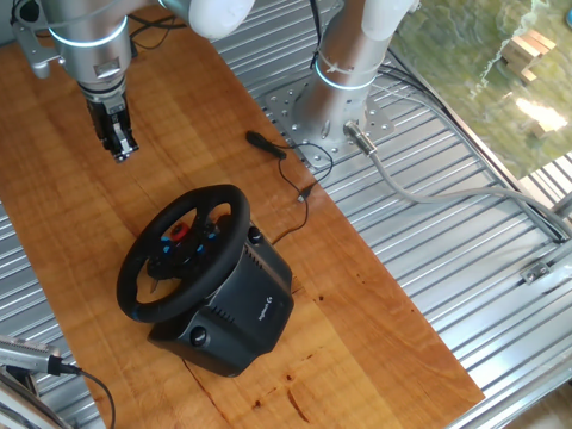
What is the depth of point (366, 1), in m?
0.890
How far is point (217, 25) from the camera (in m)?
0.637
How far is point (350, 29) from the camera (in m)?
0.966
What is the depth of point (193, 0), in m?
0.612
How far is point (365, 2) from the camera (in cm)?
89.4
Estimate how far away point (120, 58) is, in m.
0.730
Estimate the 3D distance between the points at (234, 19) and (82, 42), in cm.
18.8
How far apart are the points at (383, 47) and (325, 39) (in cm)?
10.6
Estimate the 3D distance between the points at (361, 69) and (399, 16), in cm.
12.2
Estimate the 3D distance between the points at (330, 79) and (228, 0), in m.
0.513
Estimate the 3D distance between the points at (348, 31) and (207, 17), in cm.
44.4
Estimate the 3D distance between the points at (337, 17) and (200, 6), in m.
0.465
